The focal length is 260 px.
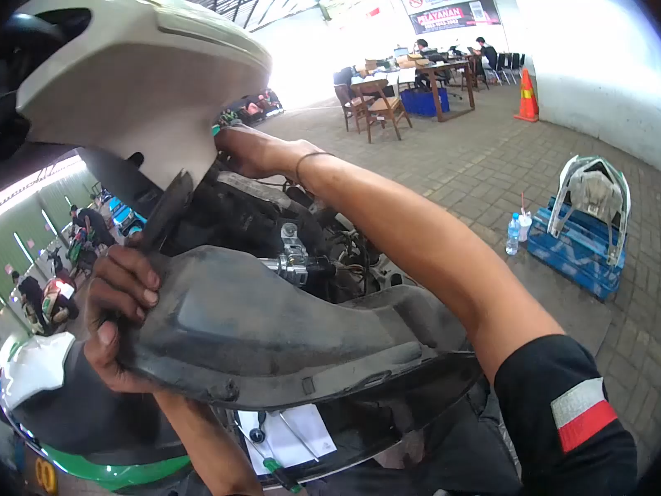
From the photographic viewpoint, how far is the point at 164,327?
0.15m

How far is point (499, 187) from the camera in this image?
1456 mm

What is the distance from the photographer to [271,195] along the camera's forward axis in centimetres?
27.3

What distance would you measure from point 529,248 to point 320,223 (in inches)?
46.91

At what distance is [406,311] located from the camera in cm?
25.7

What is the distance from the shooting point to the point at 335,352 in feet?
0.66

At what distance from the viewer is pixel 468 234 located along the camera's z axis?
0.626ft

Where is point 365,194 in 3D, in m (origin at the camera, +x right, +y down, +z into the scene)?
(0.032, -0.050, 0.232)

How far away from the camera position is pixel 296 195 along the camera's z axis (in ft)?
1.15

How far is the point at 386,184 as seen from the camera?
233 mm

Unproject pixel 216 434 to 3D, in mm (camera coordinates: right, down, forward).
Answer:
(-132, 218, 216)

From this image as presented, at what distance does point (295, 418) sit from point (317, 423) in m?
0.06

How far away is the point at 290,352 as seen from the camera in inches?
7.28

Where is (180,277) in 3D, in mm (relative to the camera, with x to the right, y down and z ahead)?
(-118, 23, 174)

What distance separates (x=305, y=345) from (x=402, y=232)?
124 mm

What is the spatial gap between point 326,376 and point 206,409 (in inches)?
5.91
